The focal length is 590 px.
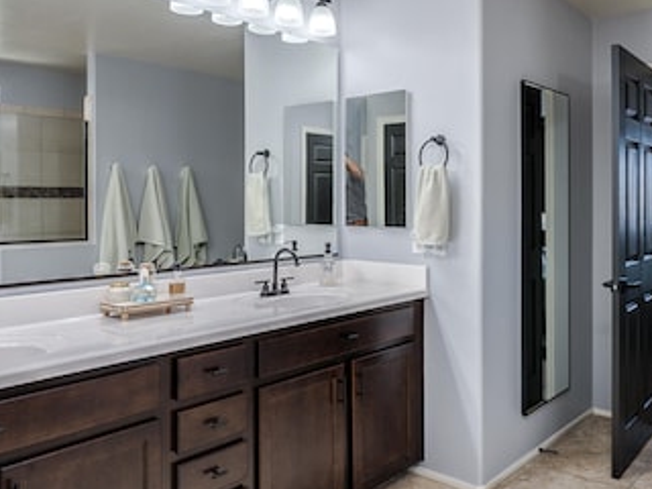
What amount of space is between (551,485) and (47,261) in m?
2.34

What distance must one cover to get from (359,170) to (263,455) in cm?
146

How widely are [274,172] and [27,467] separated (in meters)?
1.63

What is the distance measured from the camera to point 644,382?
303 cm

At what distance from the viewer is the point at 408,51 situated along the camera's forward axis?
284 centimetres

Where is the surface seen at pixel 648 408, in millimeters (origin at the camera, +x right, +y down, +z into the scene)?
(1774, 901, 3077)

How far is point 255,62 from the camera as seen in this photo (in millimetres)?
2823

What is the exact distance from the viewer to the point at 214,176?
9.03 ft

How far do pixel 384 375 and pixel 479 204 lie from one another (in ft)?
2.89

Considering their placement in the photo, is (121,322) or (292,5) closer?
(121,322)

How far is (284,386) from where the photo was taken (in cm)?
231

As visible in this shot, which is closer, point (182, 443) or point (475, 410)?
point (182, 443)

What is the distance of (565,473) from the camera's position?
9.32 feet

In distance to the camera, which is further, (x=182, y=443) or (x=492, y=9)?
(x=492, y=9)

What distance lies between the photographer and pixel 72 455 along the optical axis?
181 cm

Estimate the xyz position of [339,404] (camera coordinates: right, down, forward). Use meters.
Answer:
(0.07, 0.65, 2.51)

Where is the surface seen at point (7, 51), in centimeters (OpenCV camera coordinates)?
(-108, -67, 221)

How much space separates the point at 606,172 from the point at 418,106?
1.47 metres

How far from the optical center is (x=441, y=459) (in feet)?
9.38

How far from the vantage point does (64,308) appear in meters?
2.29

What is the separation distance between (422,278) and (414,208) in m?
0.34
